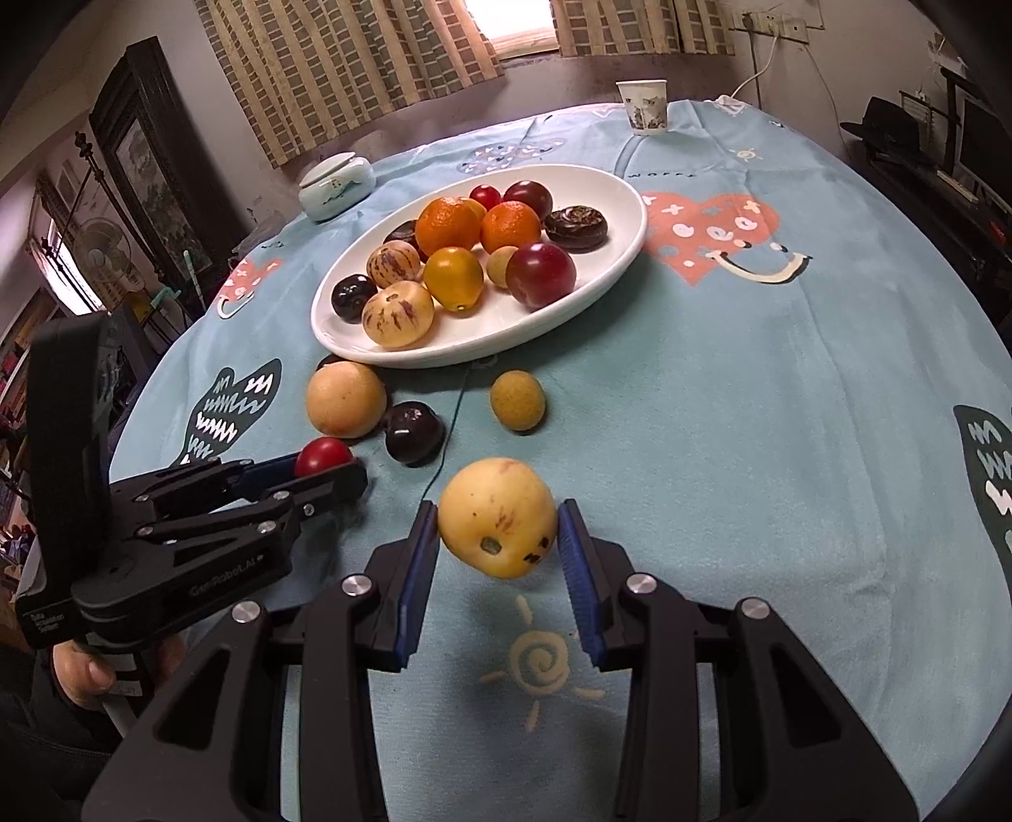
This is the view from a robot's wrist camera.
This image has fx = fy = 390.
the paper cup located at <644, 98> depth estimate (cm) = 36.3
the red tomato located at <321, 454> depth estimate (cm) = 17.6
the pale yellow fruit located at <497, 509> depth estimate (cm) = 10.7
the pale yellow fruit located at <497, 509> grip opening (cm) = 3.6
